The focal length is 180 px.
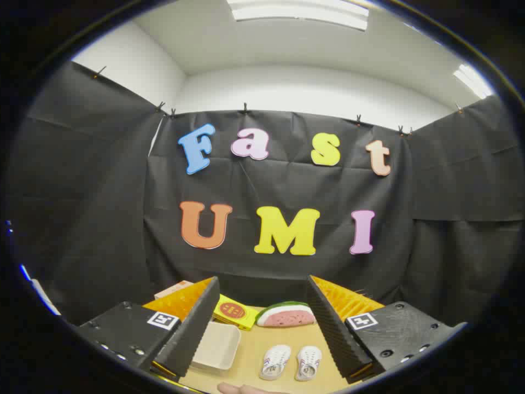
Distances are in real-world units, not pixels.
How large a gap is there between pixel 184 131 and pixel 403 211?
5.171ft

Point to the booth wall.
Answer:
(94, 218)

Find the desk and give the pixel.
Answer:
(264,344)

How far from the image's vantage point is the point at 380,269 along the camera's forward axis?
814 millimetres

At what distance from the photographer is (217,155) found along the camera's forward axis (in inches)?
40.21

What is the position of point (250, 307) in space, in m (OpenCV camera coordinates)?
(-0.072, 0.697, 0.791)

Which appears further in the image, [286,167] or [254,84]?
[254,84]

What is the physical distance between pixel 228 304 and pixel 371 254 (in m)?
0.85

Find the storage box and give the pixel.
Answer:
(216,346)

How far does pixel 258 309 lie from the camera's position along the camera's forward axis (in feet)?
2.53

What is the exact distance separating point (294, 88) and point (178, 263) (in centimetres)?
164.7

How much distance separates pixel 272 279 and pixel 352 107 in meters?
1.45

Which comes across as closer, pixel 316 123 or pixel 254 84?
pixel 316 123

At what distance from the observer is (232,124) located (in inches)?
41.18

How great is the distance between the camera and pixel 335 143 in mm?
948

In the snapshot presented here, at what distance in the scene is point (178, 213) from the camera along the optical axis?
995mm

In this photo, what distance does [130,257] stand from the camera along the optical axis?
807mm

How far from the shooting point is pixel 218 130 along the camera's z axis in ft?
3.45

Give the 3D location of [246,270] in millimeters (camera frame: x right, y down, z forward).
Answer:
(-90, 475, 906)
